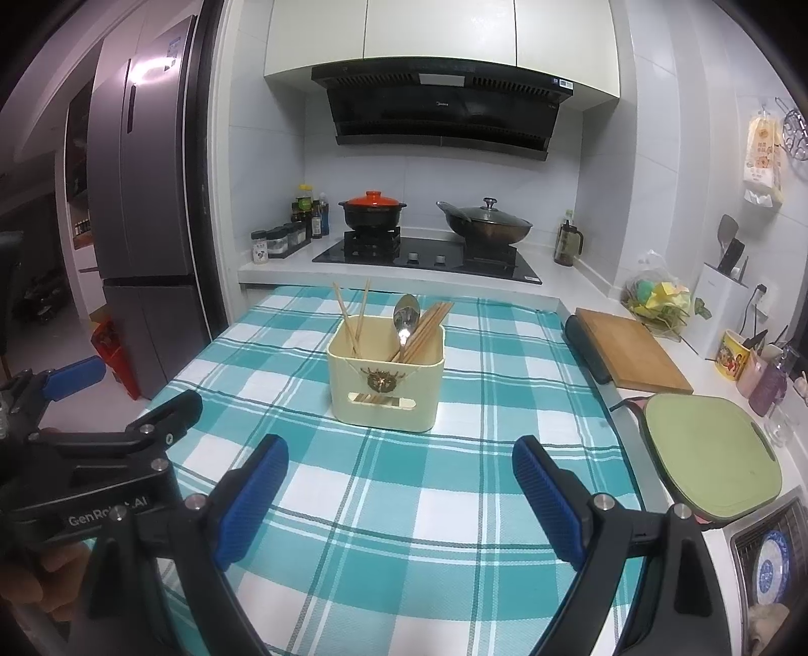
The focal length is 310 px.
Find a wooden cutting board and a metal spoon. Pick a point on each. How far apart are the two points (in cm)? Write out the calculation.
Wooden cutting board: pixel (635, 361), depth ≈ 49.3 cm
Metal spoon: pixel (408, 311), depth ≈ 46.5 cm
Difference across the image ≈ 47.0 cm
Depth difference = 49.3 - 46.5 = 2.8 cm
Total distance = √(difference across the image² + depth difference²) = √(47.0² + 2.8²) = 47.1 cm
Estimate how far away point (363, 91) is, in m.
0.854
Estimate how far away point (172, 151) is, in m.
0.662
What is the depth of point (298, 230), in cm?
111.0
